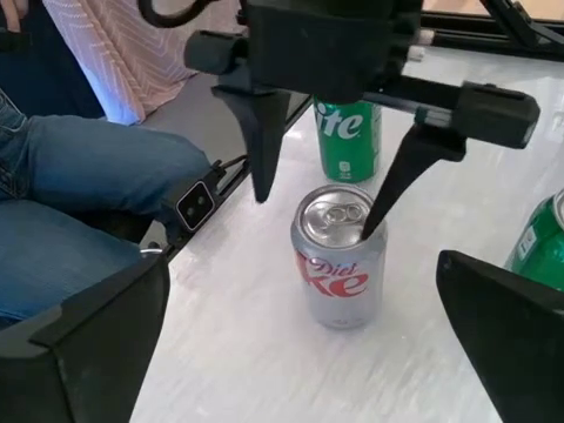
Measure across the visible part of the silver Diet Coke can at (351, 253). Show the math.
Real size ≈ 6.0 cm
Edge pixels: (299, 266), (385, 245)
Size in the image = √((385 - 299)² + (266 - 245)²) = 89 px
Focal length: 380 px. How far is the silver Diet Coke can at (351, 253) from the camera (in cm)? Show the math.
Depth = focal length · real size / size in the image = 380 · 6.0 / 89 = 25.6 cm
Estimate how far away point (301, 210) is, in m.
0.259
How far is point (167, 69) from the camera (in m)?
2.024
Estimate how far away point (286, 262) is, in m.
0.378
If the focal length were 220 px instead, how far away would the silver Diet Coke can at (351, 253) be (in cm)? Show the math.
Depth = focal length · real size / size in the image = 220 · 6.0 / 89 = 14.8 cm
